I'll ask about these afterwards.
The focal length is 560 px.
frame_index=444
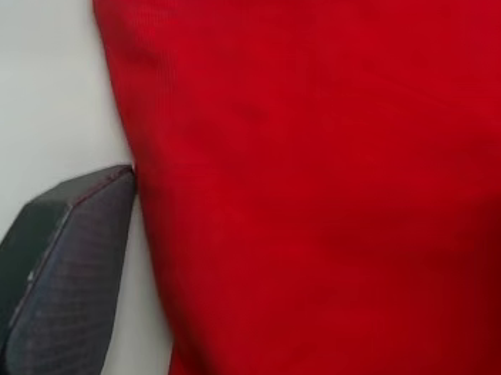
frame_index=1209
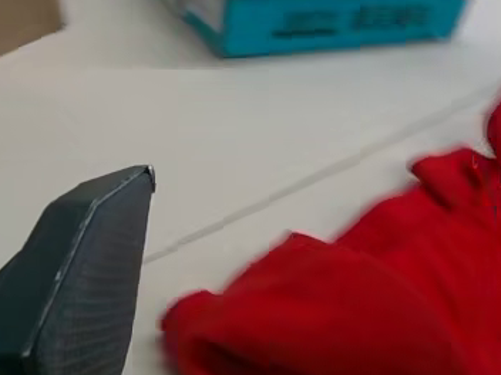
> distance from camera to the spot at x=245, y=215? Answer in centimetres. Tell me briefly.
About 24.4 cm.
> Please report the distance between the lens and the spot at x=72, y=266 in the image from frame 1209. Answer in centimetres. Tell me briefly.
Around 6.7 cm.
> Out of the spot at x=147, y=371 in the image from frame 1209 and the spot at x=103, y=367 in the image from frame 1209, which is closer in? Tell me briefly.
That's the spot at x=103, y=367 in the image from frame 1209.
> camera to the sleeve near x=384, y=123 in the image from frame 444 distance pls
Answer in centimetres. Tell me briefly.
Maybe 10.9 cm.
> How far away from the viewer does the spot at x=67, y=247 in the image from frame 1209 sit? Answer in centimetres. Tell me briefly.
Looks like 6.9 cm.
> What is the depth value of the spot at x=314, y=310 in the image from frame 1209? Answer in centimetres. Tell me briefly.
About 15.2 cm from the camera.
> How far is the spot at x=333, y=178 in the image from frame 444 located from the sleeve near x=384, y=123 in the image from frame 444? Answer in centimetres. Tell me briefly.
About 1.6 cm.
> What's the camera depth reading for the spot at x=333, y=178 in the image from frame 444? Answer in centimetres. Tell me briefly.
It's 10.5 cm away.
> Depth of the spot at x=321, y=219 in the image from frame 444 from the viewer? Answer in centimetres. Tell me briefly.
It's 10.3 cm away.
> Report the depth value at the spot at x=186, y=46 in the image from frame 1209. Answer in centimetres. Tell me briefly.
36.7 cm or so.
